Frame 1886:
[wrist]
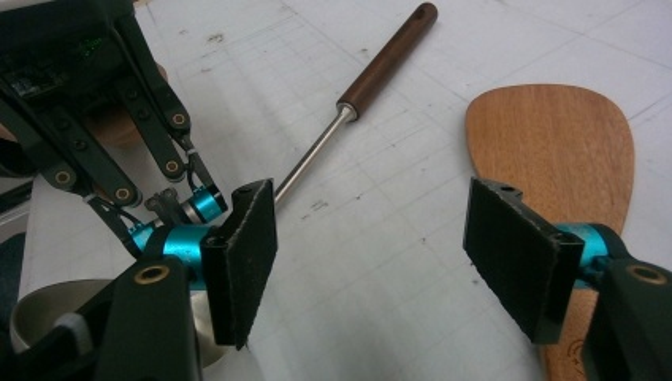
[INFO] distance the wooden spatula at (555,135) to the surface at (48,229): 30 centimeters
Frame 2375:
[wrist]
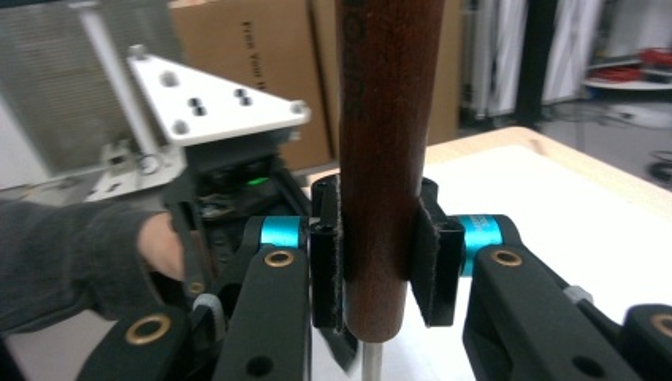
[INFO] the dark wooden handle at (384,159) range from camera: 8 centimeters
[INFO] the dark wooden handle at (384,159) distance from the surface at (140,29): 273 centimeters
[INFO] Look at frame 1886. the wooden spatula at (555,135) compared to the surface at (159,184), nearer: the wooden spatula at (555,135)
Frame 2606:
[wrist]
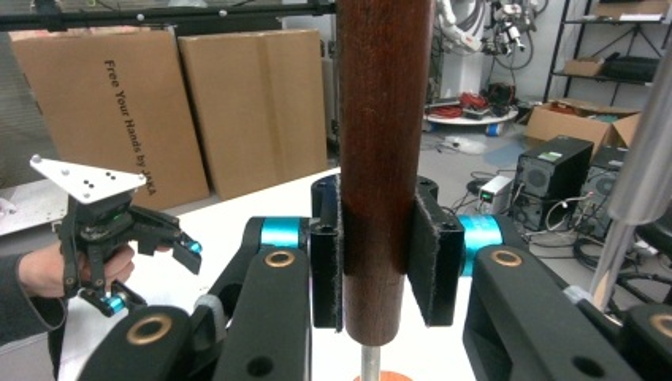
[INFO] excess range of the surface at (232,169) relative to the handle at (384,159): 194 centimeters
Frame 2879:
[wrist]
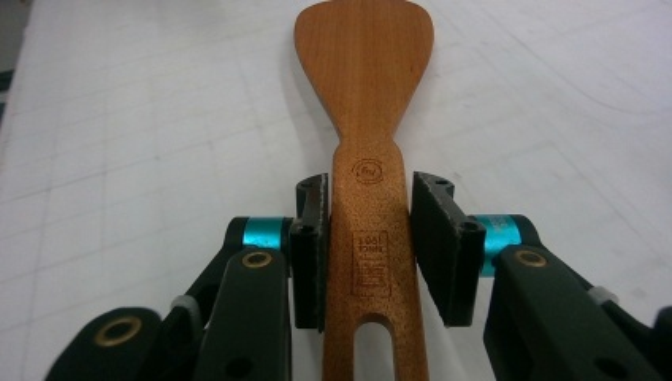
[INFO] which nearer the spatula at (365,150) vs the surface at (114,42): the spatula at (365,150)
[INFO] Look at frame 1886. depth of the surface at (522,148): 17 centimeters
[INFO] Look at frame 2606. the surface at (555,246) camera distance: 157 centimeters
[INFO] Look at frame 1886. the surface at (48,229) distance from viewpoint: 21 centimeters
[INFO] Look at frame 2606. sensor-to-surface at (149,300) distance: 48 centimeters
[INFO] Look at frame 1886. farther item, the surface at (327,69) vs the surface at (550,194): the surface at (327,69)
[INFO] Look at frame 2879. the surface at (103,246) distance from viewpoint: 13 centimeters
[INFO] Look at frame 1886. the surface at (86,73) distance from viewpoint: 14 centimeters
